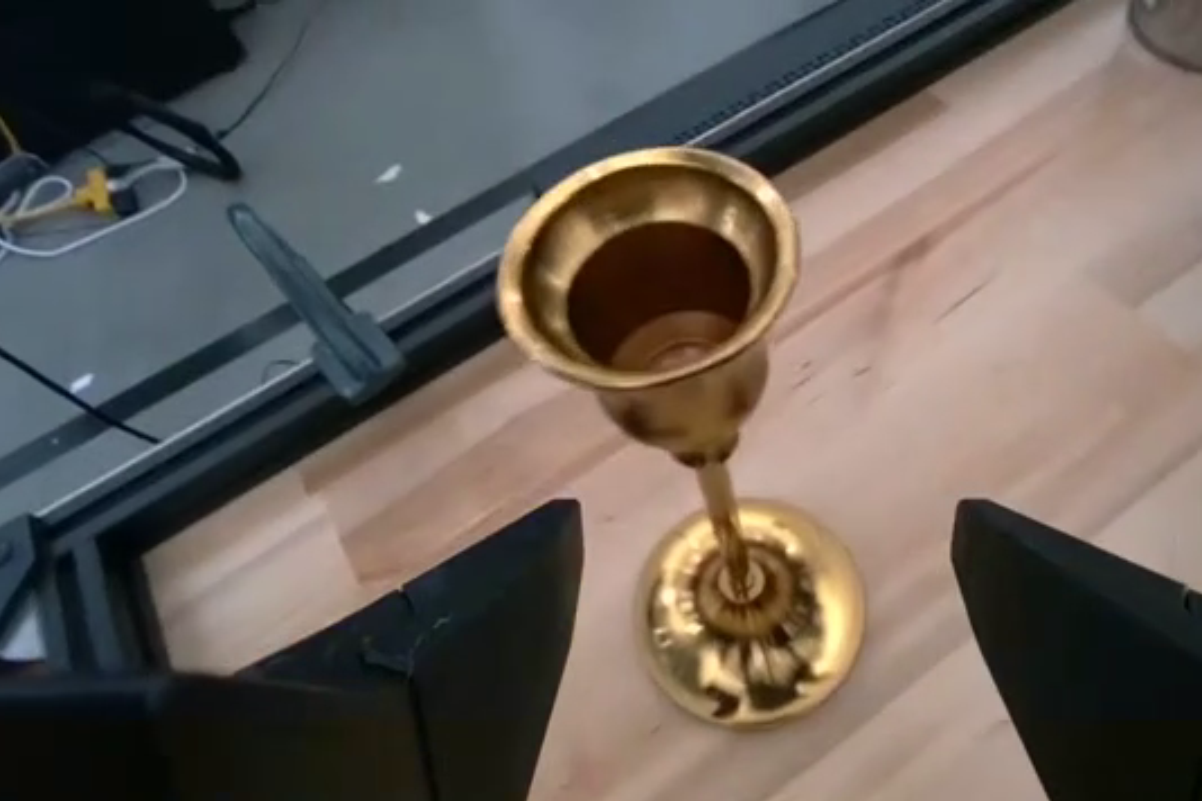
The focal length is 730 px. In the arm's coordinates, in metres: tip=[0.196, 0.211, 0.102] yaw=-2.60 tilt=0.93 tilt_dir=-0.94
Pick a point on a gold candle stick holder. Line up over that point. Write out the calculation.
Gold candle stick holder: at (649, 257)
Going straight down, the gripper lands at: (775, 539)
Offset right in the picture ≈ -0.014 m
Offset up in the picture ≈ 0.024 m
Picture right, in the arm's axes = (cos(yaw), sin(yaw)) = (cos(-2.60), sin(-2.60)) = (-0.857, -0.516)
Picture up, in the arm's axes = (-sin(yaw), cos(yaw)) = (0.516, -0.857)
Move = offset right × picture right + offset up × picture up = -0.014 × (-0.857, -0.516) + 0.024 × (0.516, -0.857) = (0.024, -0.013) m
Goal = tip + move = (0.196, 0.211) + (0.024, -0.013) = (0.220, 0.198) m
Distance to move = √(0.024² + (-0.013)²) = 0.027 m
Lined up before the move (within 0.02 m)? 0.027 ≥ 0.02, so no
